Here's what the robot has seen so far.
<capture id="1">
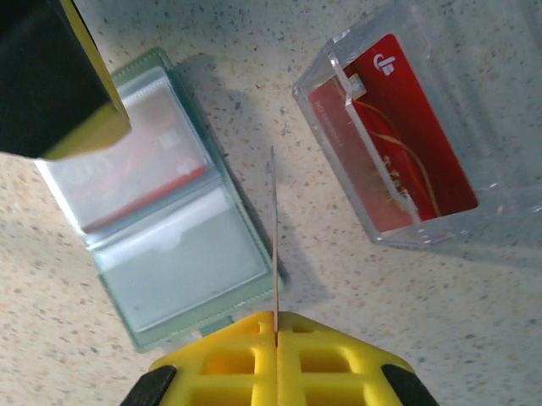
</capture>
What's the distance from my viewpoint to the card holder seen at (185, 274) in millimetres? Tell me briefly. Looks like 200 mm.
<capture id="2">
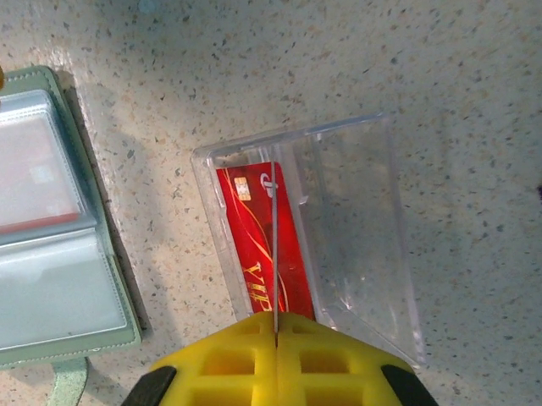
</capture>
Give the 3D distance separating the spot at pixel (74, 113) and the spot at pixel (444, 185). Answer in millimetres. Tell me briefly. About 199 mm apart.
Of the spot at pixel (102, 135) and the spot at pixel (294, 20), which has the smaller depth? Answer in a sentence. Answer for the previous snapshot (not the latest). That would be the spot at pixel (102, 135).
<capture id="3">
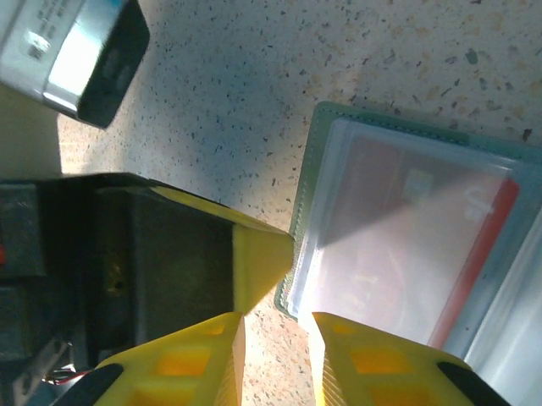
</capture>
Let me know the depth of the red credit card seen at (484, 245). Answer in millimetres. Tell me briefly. Somewhere near 99 mm.
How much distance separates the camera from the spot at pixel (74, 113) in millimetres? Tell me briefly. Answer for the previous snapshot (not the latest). Roughly 170 mm from the viewpoint.
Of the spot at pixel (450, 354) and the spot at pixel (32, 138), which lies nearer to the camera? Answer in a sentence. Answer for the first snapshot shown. The spot at pixel (32, 138) sits closer.
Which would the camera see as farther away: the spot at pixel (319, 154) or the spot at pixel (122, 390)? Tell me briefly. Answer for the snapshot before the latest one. Probably the spot at pixel (122, 390).
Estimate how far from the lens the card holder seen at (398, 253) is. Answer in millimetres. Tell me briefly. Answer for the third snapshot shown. 117 mm.
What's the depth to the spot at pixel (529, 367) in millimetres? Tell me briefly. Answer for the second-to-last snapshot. 205 mm.
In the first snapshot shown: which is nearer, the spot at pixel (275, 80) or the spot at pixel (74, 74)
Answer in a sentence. That would be the spot at pixel (74, 74).
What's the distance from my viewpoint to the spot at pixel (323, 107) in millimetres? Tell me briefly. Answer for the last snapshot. 143 mm from the camera.
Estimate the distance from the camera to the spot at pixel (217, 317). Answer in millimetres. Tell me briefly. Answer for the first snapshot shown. 201 mm or so.
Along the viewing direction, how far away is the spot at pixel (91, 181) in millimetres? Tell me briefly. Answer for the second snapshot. Around 177 mm.
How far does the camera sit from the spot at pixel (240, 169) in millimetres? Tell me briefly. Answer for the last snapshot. Approximately 185 mm.
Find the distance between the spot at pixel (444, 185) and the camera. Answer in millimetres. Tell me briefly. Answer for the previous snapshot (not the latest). Somewhere near 178 mm.
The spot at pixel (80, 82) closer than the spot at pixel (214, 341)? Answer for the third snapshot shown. No
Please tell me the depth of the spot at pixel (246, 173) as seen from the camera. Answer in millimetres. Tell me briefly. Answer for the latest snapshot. About 182 mm from the camera.
